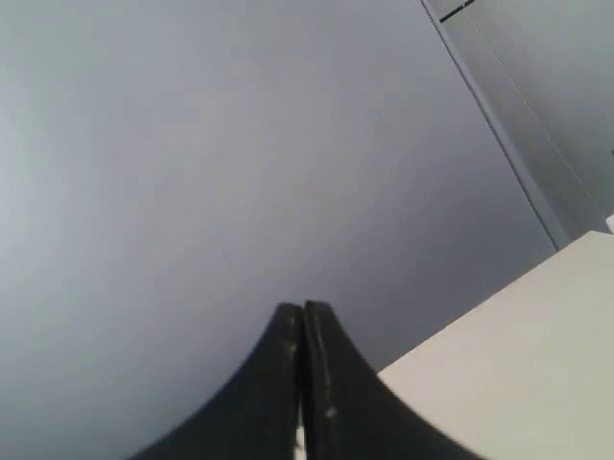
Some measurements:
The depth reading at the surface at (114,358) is 83.2 centimeters.
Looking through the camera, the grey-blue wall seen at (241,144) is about 84.2 centimeters away.
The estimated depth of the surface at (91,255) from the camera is 81.8 centimeters.
